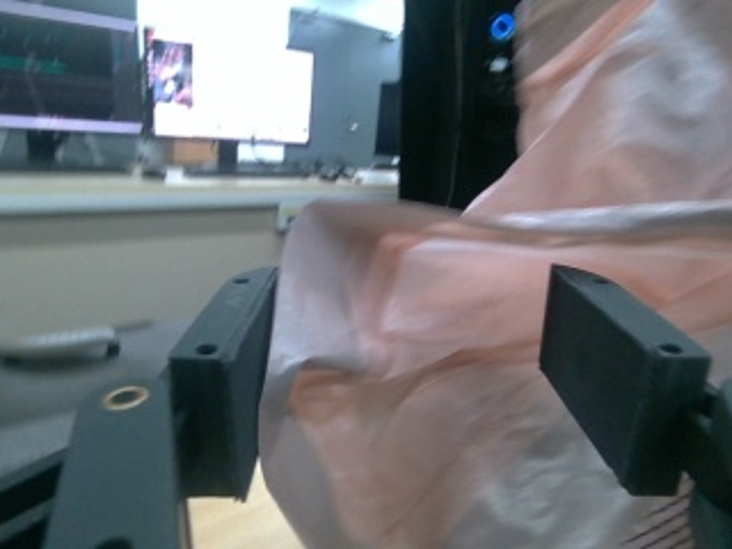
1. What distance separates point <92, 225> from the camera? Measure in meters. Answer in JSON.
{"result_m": 1.34}
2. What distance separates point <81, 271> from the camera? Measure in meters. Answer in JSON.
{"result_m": 1.36}
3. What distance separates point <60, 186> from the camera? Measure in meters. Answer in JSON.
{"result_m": 1.33}
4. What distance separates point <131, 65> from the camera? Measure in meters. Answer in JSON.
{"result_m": 1.62}
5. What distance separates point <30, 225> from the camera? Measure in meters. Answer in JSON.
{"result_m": 1.26}
